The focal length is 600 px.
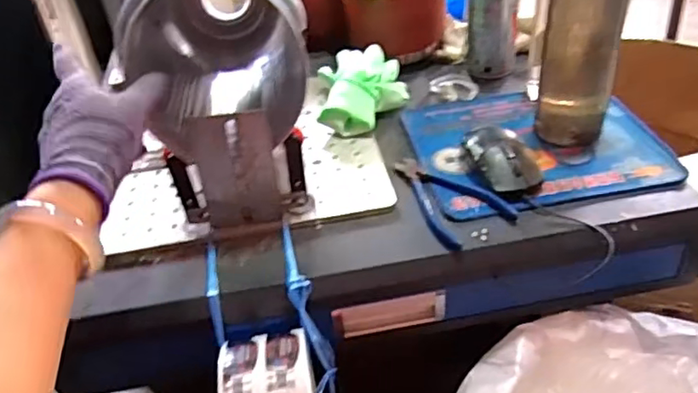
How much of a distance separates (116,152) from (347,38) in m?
0.493

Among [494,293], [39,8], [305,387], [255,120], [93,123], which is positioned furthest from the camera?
[39,8]

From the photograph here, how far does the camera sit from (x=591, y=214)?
58.5 centimetres

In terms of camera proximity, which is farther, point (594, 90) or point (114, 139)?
point (594, 90)

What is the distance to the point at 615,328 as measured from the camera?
2.012 ft

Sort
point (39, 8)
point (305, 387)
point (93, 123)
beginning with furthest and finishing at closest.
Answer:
point (39, 8) → point (305, 387) → point (93, 123)

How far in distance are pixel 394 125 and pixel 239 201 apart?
0.792ft

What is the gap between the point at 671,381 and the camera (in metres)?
0.607

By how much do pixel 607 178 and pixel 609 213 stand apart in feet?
0.173

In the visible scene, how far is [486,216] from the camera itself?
594 millimetres

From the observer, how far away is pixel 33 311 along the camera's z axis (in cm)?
32.4

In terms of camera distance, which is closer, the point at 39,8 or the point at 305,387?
the point at 305,387

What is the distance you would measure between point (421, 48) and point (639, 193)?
0.363 m

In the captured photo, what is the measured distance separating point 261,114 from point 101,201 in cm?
17.1

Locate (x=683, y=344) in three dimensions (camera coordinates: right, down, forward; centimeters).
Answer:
(34.0, 15.1, 61.1)

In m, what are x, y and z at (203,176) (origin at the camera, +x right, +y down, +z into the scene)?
(-0.138, -0.019, 0.568)

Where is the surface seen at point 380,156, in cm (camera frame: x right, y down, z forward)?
(3.6, -4.5, 67.7)

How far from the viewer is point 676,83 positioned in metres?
1.447

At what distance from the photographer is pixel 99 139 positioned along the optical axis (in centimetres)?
41.3

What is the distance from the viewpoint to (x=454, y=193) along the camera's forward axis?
62.6cm

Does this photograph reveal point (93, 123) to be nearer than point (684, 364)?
Yes

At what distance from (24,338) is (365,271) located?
311mm

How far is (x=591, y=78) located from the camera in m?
0.629
